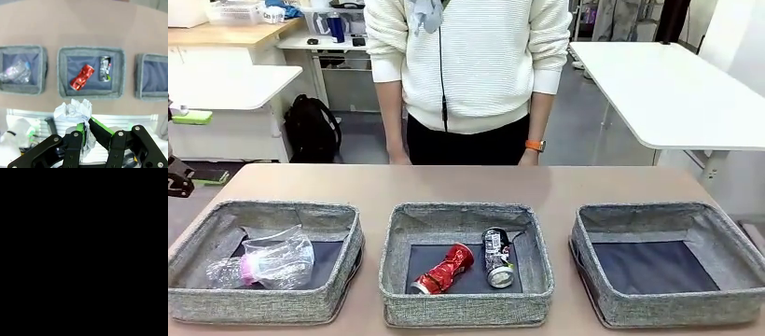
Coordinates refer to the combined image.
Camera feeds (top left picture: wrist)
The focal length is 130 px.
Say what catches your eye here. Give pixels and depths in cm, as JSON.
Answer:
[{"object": "white paper wad", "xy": [74, 110], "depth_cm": 13.9}]

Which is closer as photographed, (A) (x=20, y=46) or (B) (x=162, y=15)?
(A) (x=20, y=46)

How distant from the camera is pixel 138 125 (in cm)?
10.7

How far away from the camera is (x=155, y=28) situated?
58.2 cm

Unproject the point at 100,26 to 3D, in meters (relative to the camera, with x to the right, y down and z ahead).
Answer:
(0.081, -0.281, 0.575)

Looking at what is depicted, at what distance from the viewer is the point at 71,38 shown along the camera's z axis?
1.900 feet

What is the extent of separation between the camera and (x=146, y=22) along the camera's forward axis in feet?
1.89

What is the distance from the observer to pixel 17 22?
1.823ft

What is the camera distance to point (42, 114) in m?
0.76

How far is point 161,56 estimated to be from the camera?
0.57m

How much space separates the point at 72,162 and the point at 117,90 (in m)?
0.54

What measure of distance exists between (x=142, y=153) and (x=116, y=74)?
52.8 centimetres

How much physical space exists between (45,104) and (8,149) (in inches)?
11.22

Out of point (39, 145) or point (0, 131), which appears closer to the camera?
point (39, 145)

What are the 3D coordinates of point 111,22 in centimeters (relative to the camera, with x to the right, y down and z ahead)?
(13.5, -30.5, 57.4)

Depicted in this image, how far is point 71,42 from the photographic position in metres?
0.58

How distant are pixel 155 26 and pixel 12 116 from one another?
41.04 inches
